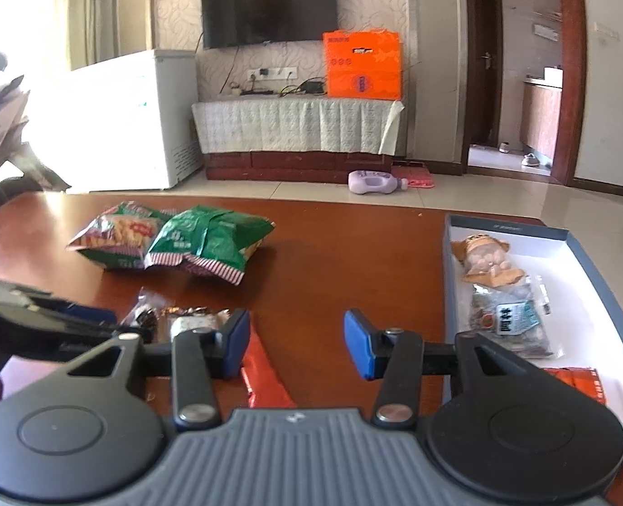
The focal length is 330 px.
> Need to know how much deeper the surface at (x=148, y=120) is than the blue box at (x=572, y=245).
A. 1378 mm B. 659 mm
A.
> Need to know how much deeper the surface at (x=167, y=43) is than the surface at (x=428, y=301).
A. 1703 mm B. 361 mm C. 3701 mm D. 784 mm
A.
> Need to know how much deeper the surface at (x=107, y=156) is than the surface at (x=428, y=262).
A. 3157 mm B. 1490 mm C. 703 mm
B.
